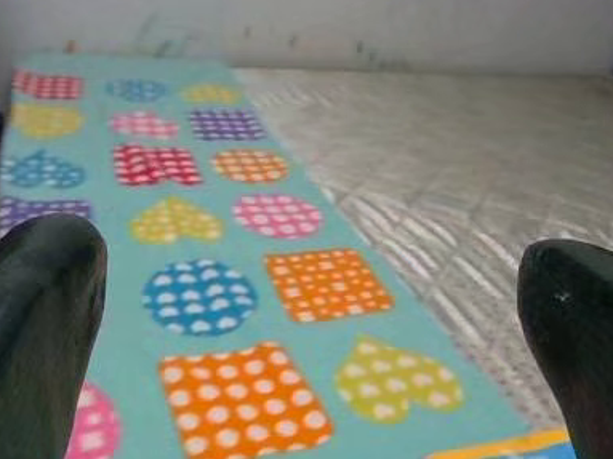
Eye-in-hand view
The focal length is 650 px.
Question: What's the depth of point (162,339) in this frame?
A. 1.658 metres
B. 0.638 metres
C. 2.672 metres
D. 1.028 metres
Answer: B. 0.638 metres

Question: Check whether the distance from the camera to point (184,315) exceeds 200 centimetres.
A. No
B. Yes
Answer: A. No

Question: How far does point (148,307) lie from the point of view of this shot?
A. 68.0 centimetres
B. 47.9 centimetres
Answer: A. 68.0 centimetres

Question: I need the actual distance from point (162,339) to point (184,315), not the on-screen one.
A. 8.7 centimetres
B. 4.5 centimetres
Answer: B. 4.5 centimetres

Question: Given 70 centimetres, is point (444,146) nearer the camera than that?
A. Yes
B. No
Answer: B. No

